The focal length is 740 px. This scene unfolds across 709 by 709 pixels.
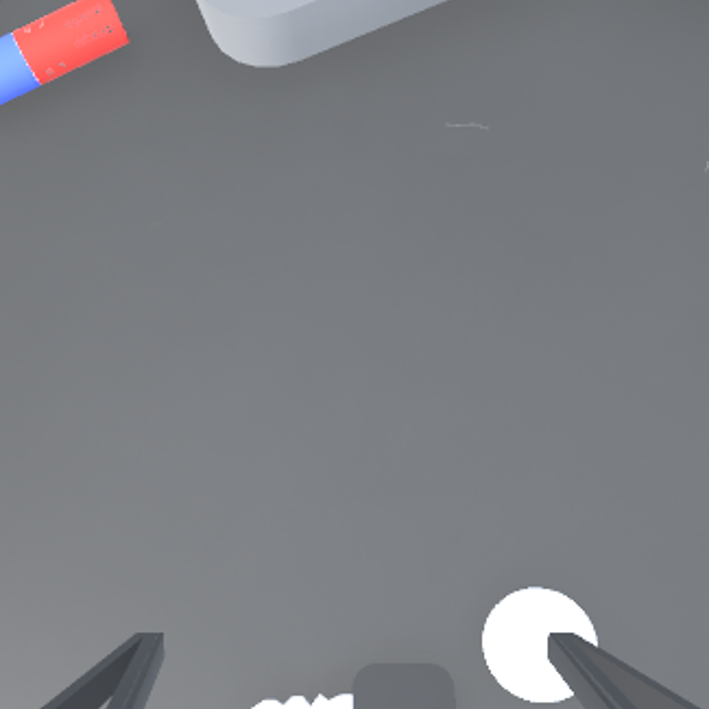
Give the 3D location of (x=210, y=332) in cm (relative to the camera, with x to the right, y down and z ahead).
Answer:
(-3.6, -0.5, 18.5)

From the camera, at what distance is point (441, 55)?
0.696 ft

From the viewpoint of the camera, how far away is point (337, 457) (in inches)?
6.65

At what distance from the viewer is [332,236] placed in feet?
0.632

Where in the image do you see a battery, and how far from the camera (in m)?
(35, 53), 0.210 m

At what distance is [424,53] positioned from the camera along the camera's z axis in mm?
213

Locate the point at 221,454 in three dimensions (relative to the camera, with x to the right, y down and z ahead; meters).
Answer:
(-0.031, 0.024, 0.171)

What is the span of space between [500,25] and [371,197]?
0.062m

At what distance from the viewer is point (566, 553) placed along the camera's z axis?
156mm

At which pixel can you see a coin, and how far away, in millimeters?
[524,642], 148 millimeters

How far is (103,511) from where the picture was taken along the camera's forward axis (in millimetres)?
168

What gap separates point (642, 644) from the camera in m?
0.148

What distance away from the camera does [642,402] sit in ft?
0.553
